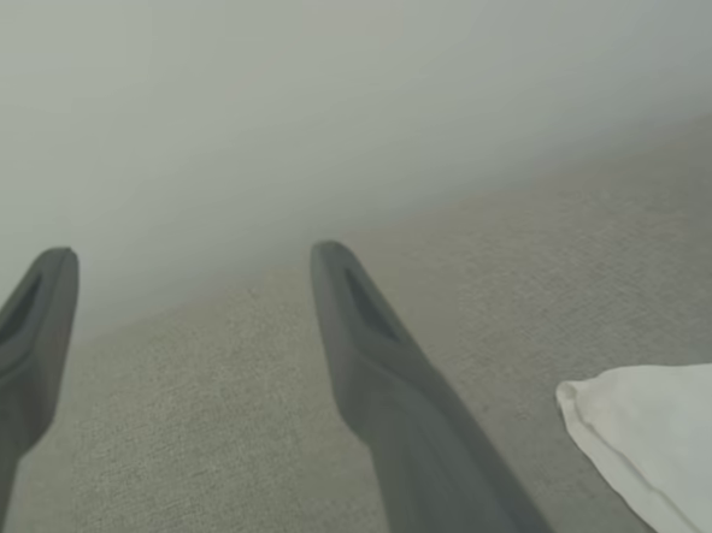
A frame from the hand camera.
Q1. Depth of point (318, 184) from the viewer (millimetres)? Leave out the unit.
A1. 589

Q2. Distance of point (428, 150) from the lens (millimetres)? Leave out the unit.
A2. 623

Q3. camera to point (175, 99) distance pls
Give it in millimetres. Leave out the unit.
A3. 477

Q4. Depth reading at point (593, 311) (millimetres)? Leave out the unit.
A4. 343

